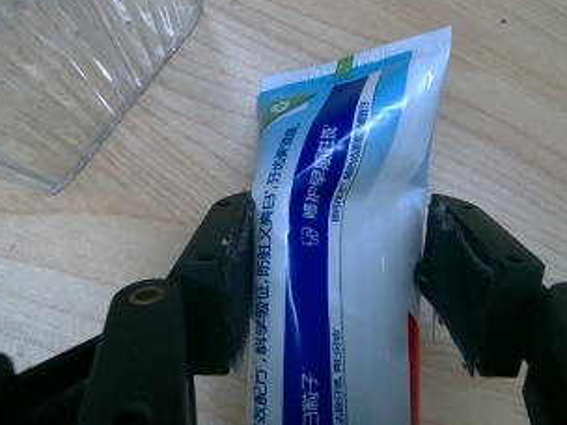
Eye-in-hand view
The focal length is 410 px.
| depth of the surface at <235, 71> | 0.131 m |
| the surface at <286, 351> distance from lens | 0.085 m |
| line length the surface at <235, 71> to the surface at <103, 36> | 0.043 m |
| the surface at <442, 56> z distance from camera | 0.093 m |
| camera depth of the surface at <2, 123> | 0.088 m |
